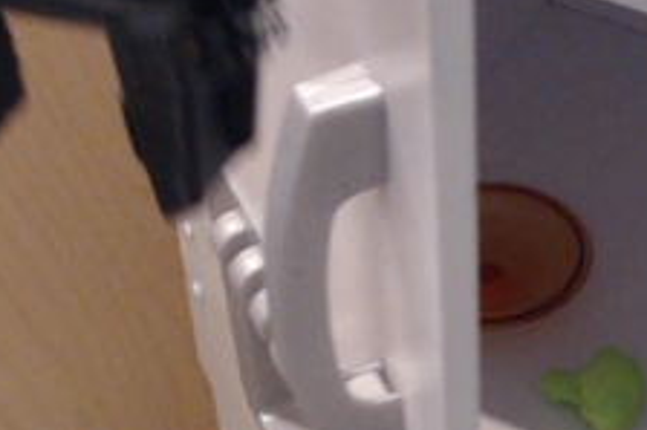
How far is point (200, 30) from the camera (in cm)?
31.7
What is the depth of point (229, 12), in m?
0.313
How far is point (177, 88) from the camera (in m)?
0.317
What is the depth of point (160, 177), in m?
0.338
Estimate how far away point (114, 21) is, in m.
0.315
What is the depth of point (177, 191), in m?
0.340
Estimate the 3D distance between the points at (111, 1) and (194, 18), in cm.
1.9
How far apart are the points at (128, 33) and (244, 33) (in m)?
0.020
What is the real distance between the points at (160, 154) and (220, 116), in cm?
2.1
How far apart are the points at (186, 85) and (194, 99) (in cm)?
0.4
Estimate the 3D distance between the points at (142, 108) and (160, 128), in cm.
0.5
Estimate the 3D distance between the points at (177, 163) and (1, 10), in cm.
4.5
